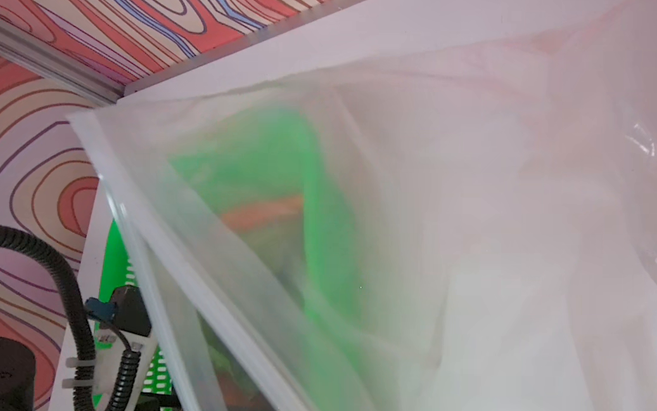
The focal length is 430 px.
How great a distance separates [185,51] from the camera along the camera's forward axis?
695 mm

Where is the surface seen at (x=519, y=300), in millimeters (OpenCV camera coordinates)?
(136, 64, 283)

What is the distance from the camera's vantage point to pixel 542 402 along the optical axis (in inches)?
9.98

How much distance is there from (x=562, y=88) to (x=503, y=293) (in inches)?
6.07

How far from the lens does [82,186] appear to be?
77.6 centimetres

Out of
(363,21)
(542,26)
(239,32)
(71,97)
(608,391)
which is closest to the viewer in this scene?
(608,391)

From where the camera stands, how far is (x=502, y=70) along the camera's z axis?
0.348m

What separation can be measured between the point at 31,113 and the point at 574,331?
802 mm

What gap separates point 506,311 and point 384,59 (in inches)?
10.45

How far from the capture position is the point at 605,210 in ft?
0.865

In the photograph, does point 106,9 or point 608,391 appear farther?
point 106,9

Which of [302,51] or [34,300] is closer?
[302,51]

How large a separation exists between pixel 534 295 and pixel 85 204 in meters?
0.731

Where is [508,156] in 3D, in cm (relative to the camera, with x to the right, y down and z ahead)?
(14.2, -3.5, 32.1)

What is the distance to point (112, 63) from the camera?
764 millimetres

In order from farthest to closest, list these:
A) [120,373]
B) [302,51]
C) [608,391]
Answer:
1. [302,51]
2. [120,373]
3. [608,391]

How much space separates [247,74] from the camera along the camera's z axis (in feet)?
1.917

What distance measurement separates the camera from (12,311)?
2.254ft

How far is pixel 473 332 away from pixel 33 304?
67.9cm

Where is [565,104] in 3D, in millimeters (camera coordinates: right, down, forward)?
(179, -71, 304)

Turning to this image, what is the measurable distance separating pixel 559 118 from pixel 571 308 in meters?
0.134

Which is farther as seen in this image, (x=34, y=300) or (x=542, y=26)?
(x=34, y=300)

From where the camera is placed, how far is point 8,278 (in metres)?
0.692
